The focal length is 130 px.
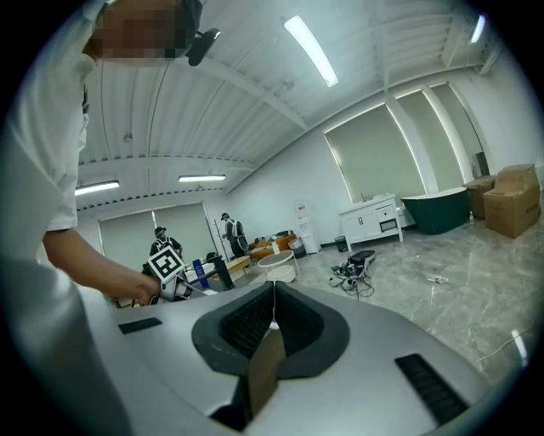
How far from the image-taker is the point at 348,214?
2125mm

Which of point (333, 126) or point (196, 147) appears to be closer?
point (196, 147)

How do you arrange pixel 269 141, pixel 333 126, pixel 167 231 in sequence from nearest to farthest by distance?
pixel 333 126, pixel 269 141, pixel 167 231

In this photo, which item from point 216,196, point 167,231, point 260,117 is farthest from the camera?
point 216,196

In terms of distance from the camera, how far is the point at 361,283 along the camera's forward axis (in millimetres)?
1233

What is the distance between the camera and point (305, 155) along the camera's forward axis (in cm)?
292.8

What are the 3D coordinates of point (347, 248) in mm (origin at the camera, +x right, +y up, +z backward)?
(1437, -594, -2349)

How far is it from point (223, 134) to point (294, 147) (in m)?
1.768

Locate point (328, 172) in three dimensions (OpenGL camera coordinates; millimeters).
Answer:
(1208, 1046, -2713)

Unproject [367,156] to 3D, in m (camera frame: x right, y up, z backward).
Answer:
(1.905, 1.285, -2.172)

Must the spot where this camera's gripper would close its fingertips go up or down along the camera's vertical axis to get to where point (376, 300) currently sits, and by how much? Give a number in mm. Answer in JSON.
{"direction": "down", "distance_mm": 726}

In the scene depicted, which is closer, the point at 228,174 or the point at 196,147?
the point at 196,147

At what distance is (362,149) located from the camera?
2201 mm

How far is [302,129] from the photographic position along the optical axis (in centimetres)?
258.2

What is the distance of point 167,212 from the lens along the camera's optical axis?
3.429m

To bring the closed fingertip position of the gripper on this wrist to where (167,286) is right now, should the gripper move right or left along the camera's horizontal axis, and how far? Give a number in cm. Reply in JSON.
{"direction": "left", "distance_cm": 21.7}

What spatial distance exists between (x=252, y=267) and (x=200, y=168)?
296.0 centimetres

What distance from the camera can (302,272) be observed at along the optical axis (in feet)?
7.181

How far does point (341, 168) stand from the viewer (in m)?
2.551

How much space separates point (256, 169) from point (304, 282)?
11.274 feet

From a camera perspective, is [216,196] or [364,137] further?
[216,196]

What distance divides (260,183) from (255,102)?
2388 mm

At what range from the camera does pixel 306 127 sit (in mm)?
2442

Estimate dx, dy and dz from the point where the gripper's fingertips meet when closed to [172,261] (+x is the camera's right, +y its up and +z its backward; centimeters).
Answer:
(-23.1, -4.5, -13.6)

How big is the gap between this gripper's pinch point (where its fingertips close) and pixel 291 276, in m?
2.048

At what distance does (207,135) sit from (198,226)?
10.331 feet

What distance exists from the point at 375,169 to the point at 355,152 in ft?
1.784
